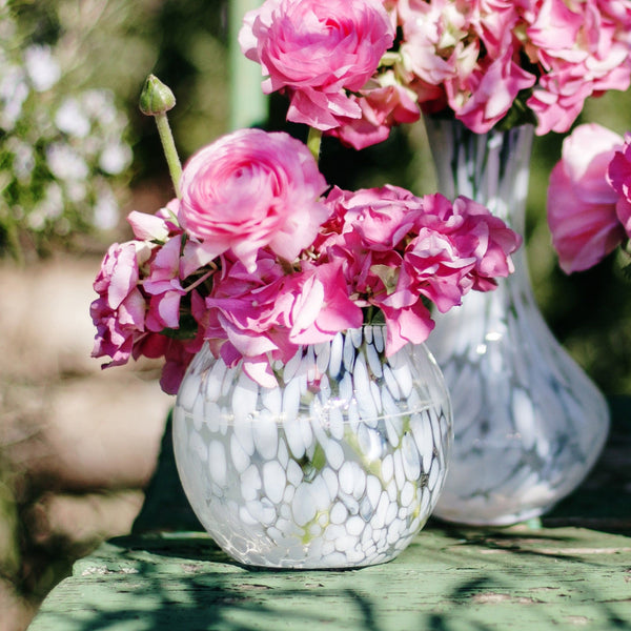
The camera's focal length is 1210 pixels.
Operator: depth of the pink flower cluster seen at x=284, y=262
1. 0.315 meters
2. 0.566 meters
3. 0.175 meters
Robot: 2.
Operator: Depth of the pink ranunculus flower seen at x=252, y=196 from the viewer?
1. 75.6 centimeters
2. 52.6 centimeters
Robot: 2.
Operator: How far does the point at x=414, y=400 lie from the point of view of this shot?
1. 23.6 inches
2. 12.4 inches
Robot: 1.
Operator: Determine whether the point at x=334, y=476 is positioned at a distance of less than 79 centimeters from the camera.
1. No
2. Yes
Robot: 2.
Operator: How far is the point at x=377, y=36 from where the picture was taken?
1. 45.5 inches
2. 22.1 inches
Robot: 2.
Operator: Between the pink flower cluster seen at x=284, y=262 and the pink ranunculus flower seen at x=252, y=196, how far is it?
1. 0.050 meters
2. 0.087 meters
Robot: 1.
